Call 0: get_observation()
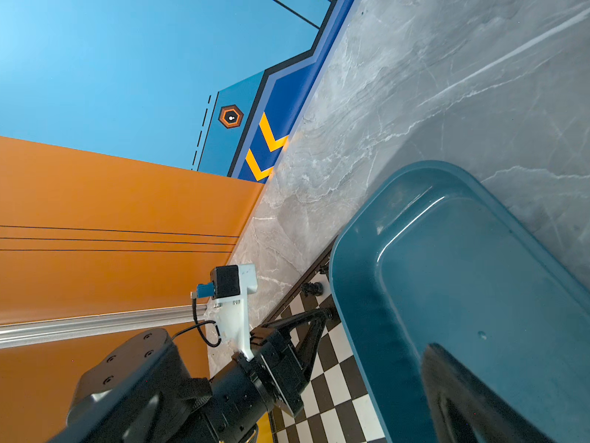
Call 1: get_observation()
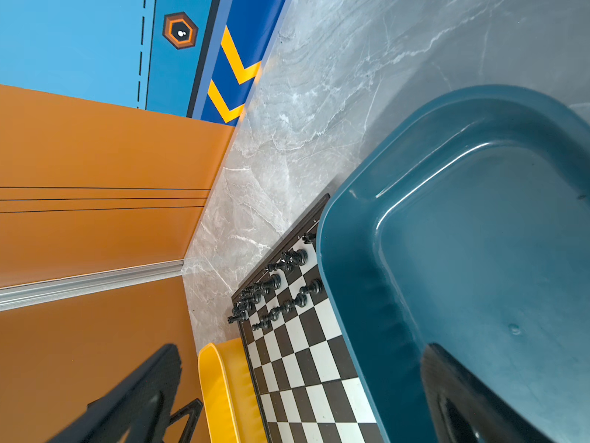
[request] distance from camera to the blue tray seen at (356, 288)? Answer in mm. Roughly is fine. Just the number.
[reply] 208
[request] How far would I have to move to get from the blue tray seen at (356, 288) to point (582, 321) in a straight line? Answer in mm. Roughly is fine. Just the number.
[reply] 129
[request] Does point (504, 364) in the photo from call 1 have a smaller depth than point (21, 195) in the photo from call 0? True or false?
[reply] true
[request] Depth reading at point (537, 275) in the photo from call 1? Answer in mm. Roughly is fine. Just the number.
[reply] 146
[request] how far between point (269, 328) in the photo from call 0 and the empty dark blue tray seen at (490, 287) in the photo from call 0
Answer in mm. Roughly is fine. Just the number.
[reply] 207
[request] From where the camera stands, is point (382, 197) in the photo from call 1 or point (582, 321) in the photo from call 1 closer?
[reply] point (582, 321) in the photo from call 1
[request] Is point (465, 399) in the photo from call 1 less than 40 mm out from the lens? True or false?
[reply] false
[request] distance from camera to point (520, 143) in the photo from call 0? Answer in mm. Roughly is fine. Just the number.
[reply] 190
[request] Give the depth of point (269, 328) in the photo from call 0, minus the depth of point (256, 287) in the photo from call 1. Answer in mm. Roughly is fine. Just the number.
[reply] -56
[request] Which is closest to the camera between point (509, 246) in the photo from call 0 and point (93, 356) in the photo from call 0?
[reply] point (509, 246) in the photo from call 0
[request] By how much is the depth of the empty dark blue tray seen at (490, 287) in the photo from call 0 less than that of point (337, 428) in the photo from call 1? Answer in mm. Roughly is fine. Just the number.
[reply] 70
